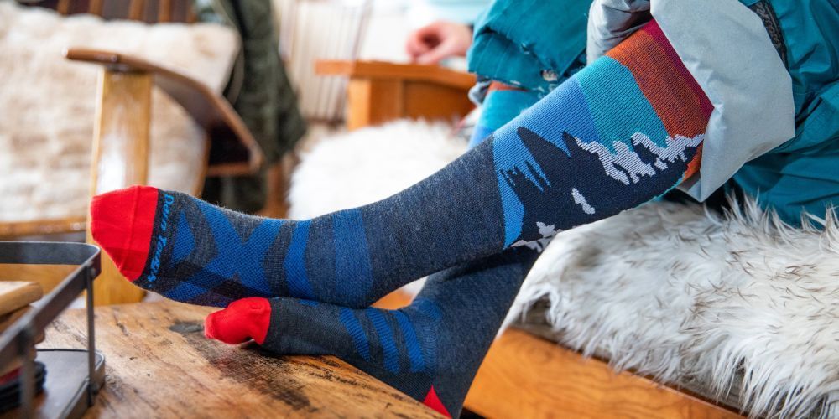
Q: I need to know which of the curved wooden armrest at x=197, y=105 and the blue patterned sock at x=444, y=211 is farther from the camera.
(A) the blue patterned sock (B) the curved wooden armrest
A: B
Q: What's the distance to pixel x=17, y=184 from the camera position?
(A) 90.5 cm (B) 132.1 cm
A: B
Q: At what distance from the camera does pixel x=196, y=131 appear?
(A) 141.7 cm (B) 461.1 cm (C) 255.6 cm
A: A
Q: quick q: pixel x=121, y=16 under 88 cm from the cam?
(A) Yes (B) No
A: B
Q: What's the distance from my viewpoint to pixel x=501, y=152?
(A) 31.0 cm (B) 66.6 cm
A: B
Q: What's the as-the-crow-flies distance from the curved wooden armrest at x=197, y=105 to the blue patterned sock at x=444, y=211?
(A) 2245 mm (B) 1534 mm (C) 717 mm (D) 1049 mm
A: C
